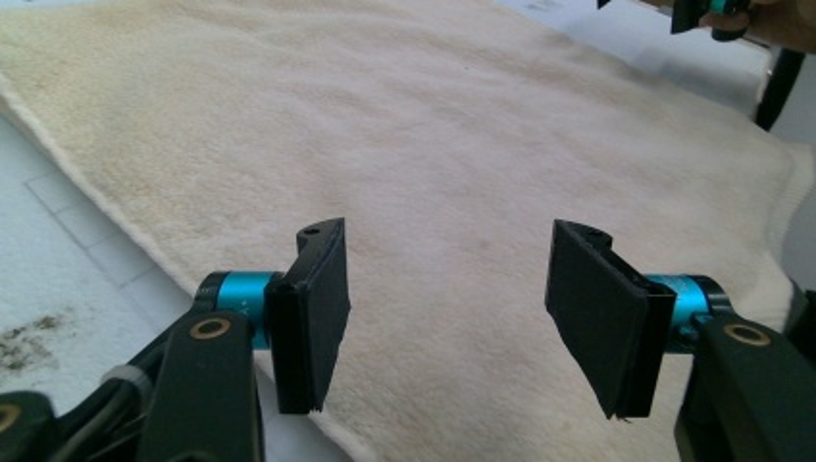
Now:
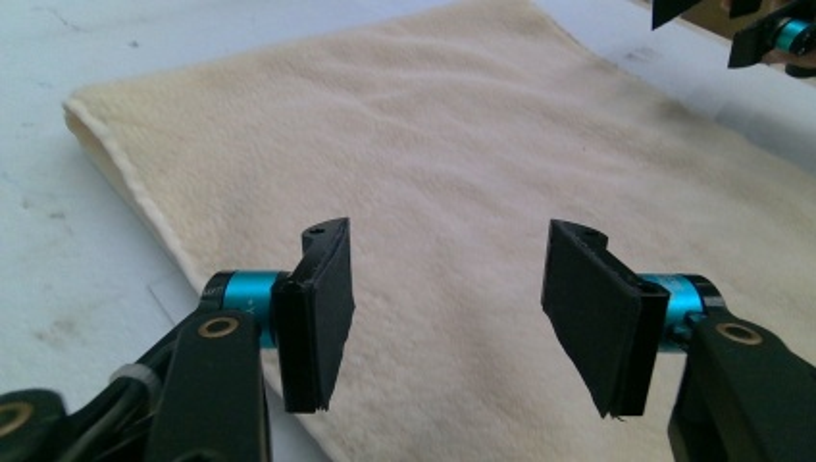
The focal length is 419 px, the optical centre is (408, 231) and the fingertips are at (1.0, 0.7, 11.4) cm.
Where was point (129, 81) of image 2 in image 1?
[9, 14]
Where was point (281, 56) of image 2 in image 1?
[174, 0]
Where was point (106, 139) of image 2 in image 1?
out of view
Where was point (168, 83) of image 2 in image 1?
[50, 16]
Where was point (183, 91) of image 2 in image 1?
[68, 23]
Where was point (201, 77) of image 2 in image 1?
[87, 14]
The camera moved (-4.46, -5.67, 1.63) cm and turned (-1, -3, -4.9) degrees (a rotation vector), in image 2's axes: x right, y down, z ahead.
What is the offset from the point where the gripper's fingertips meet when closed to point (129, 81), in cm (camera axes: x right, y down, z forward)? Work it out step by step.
Same point in image 1: (9, 14)
Lens distortion: small
Corrected for the turn = (9, 14) rotated by (1, 3, 4.9) degrees = (64, -17)
Parallax in y = -17 − 81 = -98 px
Pixels from centre = -17 − 231 = -248 px
Depth = (focal length × move down − pixels from centre × move ahead) / parallax = (419 × (-5.67) − (-248) × 1.63) / (-98) = (-2375.73 − (-404.24)) / (-98) = -1971.49 / (-98) = 20.1 cm
Right of the camera ≈ -13.5 cm
Down from the camera ≈ -7.3 cm
From the fingertips = (right, down, depth) − fingertips = (-13.5, -7.3, 20.1) − (1.0, 0.7, 11.4) = (-14.5, -8.0, 8.7) cm
Between the fingers? no
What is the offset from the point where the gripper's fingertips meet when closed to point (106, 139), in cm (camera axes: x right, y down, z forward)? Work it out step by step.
Same point in image 1: out of view, so can't triangulate
Depth ≈ 18.1 cm
Right of the camera ≈ -13.2 cm
Down from the camera ≈ -4.0 cm
From the fingertips = (right, down, depth) − fingertips = (-13.2, -4.0, 18.1) − (1.0, 0.7, 11.4) = (-14.2, -4.7, 6.7) cm
Between the fingers? no
